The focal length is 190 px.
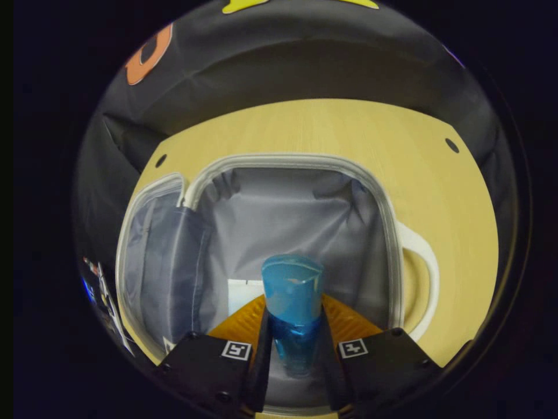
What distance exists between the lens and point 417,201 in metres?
0.227

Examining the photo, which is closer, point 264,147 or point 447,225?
point 447,225

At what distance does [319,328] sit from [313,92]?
0.516 metres

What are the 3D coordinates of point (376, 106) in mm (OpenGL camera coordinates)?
(224, 290, -353)

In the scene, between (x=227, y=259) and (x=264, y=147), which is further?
(x=264, y=147)

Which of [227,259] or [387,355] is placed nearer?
[387,355]

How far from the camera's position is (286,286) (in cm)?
9.4

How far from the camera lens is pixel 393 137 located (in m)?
0.295

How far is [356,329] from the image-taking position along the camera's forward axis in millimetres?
78

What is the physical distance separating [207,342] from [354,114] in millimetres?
452

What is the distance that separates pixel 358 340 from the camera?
62 mm

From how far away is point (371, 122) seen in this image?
321 millimetres

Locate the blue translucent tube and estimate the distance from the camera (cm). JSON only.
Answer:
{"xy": [292, 290], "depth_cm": 9.3}

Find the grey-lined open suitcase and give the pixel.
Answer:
[292, 215]

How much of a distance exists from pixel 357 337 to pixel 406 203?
0.229 metres

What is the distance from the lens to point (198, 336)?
6.7cm

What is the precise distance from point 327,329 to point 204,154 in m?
0.412

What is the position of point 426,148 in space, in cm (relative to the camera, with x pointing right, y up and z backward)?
(28.0, 14.5, -27.3)

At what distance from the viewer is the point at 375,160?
272mm
